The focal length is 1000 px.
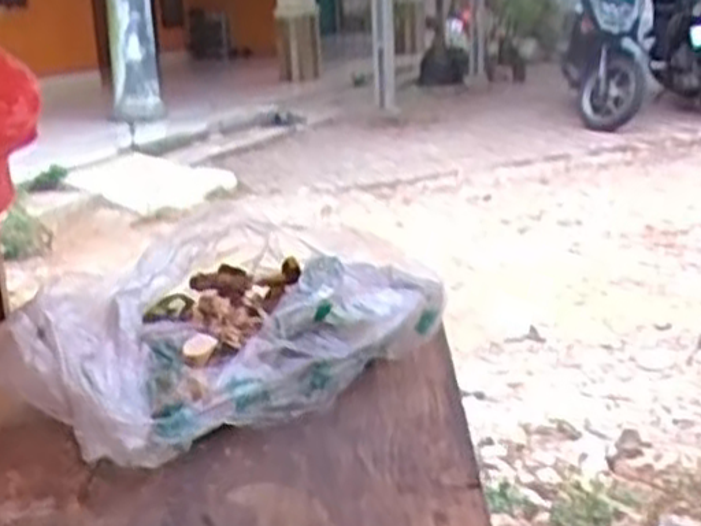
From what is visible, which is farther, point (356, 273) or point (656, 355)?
point (656, 355)

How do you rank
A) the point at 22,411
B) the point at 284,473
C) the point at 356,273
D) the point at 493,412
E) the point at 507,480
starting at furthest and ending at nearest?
the point at 493,412 > the point at 507,480 > the point at 356,273 > the point at 22,411 > the point at 284,473

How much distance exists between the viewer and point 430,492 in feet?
1.846

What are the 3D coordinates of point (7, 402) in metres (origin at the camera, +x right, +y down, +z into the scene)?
(-0.238, 0.096, 0.692)

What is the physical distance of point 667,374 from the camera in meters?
2.648

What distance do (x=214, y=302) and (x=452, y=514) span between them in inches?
11.02

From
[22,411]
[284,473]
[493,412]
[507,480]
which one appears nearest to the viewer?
[284,473]

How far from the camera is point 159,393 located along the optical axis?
640 mm

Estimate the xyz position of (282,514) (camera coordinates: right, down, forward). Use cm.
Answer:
(-3.7, 13.8, 55.1)

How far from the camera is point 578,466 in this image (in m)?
2.203

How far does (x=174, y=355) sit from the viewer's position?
0.678m

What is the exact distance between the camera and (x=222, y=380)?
2.142 ft

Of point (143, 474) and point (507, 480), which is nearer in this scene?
point (143, 474)

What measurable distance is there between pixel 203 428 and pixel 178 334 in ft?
0.320

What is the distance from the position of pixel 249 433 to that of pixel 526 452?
1.719 m

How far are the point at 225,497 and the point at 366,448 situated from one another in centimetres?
9.3

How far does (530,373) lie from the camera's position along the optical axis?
105.62 inches

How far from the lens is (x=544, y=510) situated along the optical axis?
2044 millimetres

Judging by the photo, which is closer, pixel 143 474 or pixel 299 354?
pixel 143 474

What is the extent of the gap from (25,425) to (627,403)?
6.790 feet

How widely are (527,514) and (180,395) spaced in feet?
5.039

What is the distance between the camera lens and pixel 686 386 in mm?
2571

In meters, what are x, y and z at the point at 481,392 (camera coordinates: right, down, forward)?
(0.342, 0.339, 2.628)
